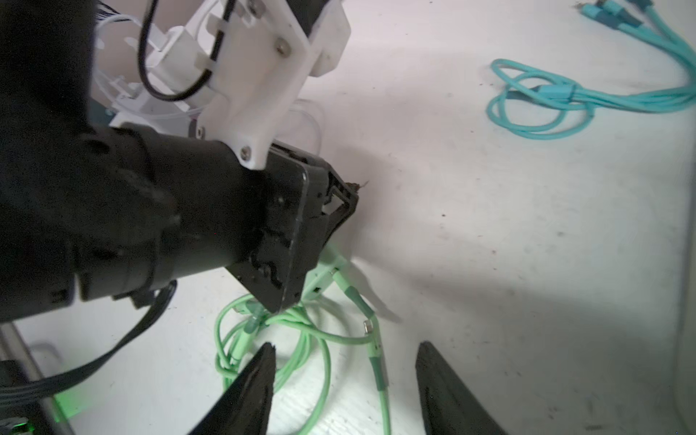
> If I'm looking through this camera, how far away is the spot at (x=460, y=49)?
9.2 inches
> What's the length of the vector from the spot at (x=460, y=49) to the spot at (x=504, y=283)?
8.0 inches
> For this image, determine the depth of the spot at (x=133, y=193).
2.8 inches
